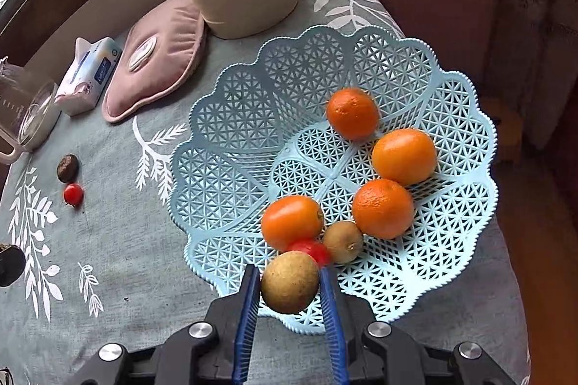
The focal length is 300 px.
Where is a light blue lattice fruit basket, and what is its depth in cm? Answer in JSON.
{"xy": [261, 142], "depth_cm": 24.6}
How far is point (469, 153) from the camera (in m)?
0.162
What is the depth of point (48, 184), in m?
0.374
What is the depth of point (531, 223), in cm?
71.5
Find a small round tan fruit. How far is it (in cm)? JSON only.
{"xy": [289, 283], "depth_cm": 11.7}
